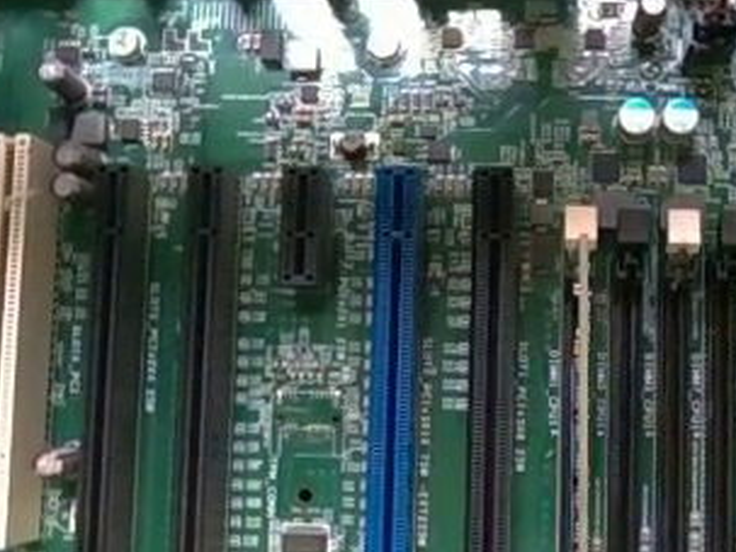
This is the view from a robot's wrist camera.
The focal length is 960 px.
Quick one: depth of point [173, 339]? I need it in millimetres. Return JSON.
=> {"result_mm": 217}
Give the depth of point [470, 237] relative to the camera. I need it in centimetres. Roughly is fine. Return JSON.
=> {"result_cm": 21}
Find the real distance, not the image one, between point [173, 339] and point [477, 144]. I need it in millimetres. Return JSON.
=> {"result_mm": 79}
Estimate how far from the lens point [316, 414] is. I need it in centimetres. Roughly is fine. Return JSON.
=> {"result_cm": 21}
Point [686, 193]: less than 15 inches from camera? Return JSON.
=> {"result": true}
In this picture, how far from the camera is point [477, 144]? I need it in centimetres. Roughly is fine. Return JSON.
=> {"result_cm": 21}
